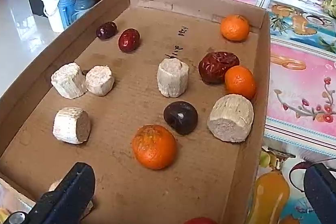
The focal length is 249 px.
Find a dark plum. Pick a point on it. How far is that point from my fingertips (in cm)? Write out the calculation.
Where the fingertips would meet: at (199, 156), depth ≈ 13.1 cm
Dark plum: at (180, 117), depth ≈ 19.1 cm
Forward = object depth − fingertip depth = 19.1 − 13.1 = 6.0 cm
Right of the fingertips ≈ -1.5 cm
Down from the fingertips ≈ -1.4 cm
Distance = √(forward² + right² + down²) = √(6.0² + (-1.5)² + (-1.4)²) = 6.3 cm
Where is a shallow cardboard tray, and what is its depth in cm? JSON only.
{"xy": [120, 110], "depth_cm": 20.9}
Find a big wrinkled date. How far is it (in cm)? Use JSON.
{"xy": [217, 67], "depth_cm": 22.9}
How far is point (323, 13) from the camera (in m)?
0.407
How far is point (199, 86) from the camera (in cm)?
23.9
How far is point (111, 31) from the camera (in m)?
0.278
